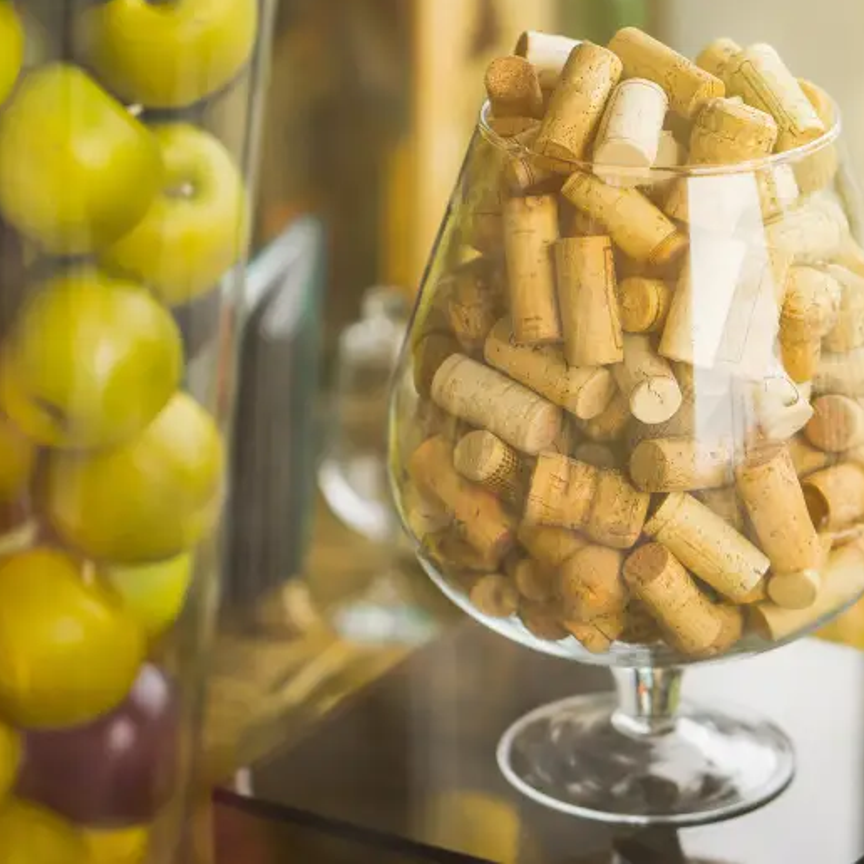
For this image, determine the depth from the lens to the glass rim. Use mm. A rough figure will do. 899 millimeters.
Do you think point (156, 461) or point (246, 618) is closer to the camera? Point (156, 461).
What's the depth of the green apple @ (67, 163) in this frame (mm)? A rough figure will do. 908 millimeters.
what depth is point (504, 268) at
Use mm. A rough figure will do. 928 millimeters.
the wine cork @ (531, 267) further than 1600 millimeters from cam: Nope.
